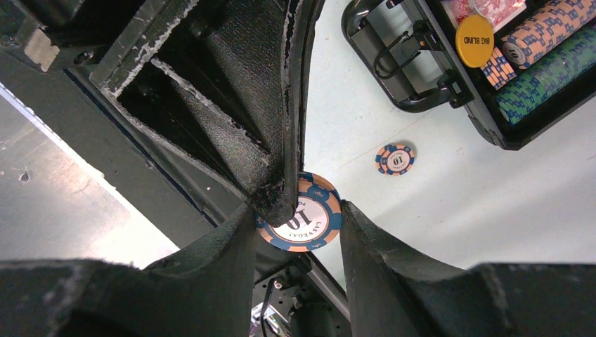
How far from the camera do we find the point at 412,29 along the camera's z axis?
0.961 feet

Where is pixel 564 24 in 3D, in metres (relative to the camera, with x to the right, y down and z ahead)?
(0.245, -0.135, 0.279)

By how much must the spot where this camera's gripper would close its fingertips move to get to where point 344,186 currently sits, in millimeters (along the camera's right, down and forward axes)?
(56, 4, 234)

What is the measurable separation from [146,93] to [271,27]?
0.048 m

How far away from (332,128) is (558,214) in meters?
0.362

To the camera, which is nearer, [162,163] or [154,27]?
[154,27]

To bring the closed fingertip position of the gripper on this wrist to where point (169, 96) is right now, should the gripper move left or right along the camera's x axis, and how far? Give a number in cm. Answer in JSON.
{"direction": "left", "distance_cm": 4.6}

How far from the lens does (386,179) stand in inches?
15.11

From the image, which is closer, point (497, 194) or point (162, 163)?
point (162, 163)

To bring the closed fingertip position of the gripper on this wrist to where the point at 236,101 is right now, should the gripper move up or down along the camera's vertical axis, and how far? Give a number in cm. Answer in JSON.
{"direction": "up", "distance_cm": 4.1}

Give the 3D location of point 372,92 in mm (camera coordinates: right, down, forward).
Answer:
(81, -86, 336)

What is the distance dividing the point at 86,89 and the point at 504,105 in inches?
16.94

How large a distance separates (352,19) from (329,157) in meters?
0.152

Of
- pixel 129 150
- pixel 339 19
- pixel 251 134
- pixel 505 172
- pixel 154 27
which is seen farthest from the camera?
pixel 505 172

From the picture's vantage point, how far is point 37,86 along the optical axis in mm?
300

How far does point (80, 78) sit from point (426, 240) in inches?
18.28

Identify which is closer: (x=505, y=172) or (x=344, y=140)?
(x=344, y=140)

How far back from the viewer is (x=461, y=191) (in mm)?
401

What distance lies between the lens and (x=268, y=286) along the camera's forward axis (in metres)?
0.435

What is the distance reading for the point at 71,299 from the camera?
0.104 feet

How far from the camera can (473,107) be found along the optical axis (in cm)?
32.2

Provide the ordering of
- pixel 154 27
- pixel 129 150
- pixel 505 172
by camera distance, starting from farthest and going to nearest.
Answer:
1. pixel 505 172
2. pixel 129 150
3. pixel 154 27

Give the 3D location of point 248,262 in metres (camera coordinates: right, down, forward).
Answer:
(-0.016, 0.029, 0.095)

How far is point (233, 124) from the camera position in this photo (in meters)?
0.110

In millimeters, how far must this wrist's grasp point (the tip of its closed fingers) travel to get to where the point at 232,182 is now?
40

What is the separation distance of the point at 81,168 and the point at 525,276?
411 millimetres

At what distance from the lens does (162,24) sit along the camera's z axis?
0.083 meters
